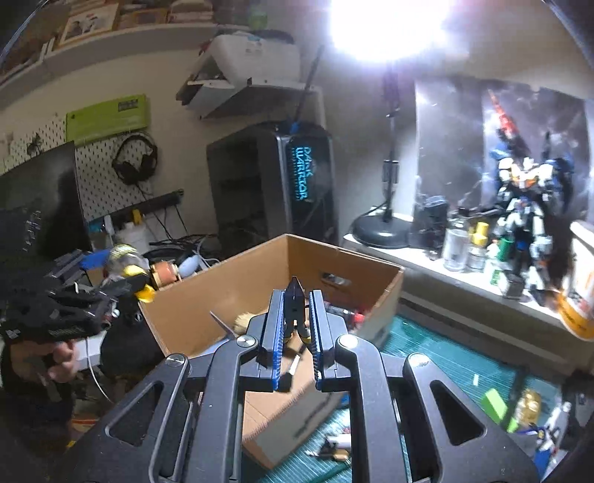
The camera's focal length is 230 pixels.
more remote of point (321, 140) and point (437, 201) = point (321, 140)
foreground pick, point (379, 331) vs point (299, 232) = point (379, 331)
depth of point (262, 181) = 54.1 cm
